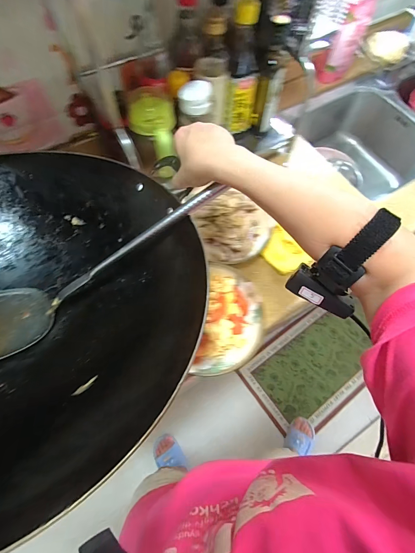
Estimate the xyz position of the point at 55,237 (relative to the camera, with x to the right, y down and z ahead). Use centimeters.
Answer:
(-23.7, -6.1, 43.7)

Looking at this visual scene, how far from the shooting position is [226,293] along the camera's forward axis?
1.685 ft

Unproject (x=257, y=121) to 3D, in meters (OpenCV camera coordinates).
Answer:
(0.117, -0.363, 0.659)

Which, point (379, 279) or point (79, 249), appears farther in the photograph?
point (79, 249)

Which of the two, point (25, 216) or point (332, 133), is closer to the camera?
point (25, 216)

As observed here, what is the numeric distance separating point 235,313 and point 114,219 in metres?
0.26

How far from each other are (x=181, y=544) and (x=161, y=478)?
1.376ft

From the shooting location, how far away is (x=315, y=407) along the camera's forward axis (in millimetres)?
1206

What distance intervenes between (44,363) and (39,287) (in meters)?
0.12

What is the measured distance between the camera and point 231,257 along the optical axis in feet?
1.77

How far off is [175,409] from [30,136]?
1.05 metres

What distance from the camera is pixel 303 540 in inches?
6.68

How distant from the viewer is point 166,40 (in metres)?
0.51

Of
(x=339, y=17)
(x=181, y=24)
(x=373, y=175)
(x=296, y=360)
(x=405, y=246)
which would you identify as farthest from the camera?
(x=296, y=360)

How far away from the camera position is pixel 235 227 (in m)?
0.57

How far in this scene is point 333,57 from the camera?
77.8 centimetres

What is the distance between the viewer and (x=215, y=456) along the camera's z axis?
1.13m

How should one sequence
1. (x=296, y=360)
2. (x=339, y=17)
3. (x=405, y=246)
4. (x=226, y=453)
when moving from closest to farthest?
(x=405, y=246) < (x=339, y=17) < (x=226, y=453) < (x=296, y=360)

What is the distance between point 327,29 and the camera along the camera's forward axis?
58.2cm

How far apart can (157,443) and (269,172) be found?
1.17m

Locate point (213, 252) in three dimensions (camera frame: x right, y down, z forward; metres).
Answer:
(0.012, -0.046, 0.538)

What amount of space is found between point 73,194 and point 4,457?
347 millimetres

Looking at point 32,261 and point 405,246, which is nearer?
point 405,246
